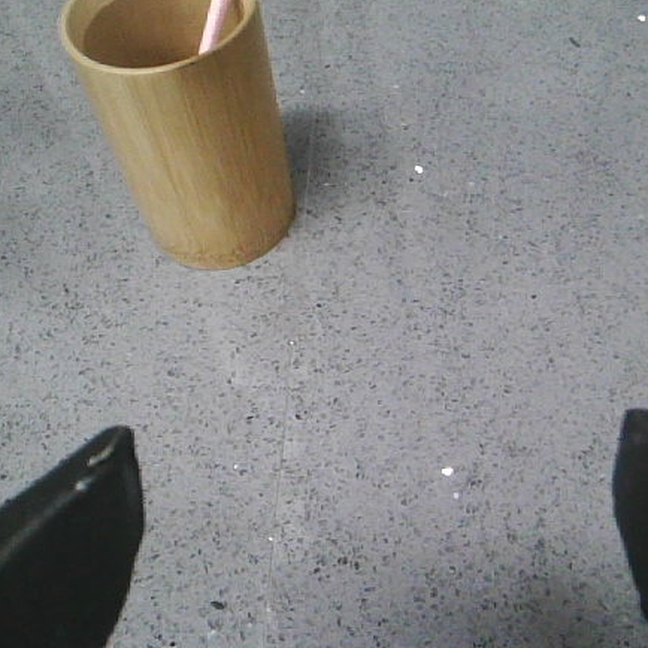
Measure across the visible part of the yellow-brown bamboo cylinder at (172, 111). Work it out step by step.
Actual size ~ 7.6 cm
Edge pixels: (102, 126), (276, 90)
Apparent size = sqrt((276 - 102)**2 + (126 - 90)**2) = 178 px
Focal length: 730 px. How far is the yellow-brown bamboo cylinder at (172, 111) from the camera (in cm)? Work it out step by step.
Depth = focal length * actual size / apparent size = 730 * 7.6 / 178 = 31.2 cm
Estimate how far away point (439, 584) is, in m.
0.290
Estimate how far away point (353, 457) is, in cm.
32.2
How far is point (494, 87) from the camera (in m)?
0.466
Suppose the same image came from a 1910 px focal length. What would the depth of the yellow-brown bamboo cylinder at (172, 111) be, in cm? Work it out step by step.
Depth = focal length * actual size / apparent size = 1910 * 7.6 / 178 = 81.6 cm
